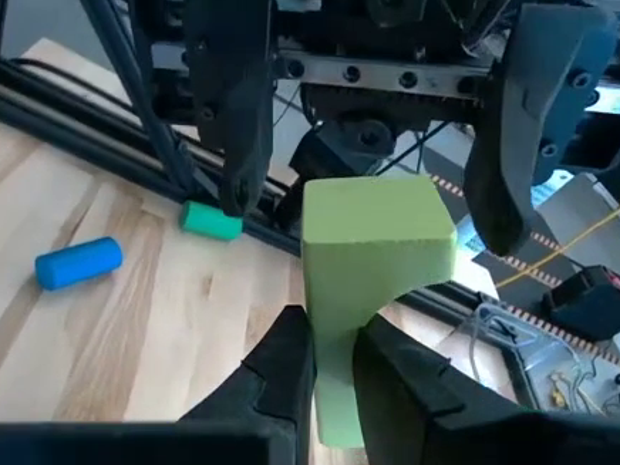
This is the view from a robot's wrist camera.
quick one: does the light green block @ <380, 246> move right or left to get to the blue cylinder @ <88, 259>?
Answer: left
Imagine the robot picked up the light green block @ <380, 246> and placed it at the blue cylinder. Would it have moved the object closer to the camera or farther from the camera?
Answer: farther
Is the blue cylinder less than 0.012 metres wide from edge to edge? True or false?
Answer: false
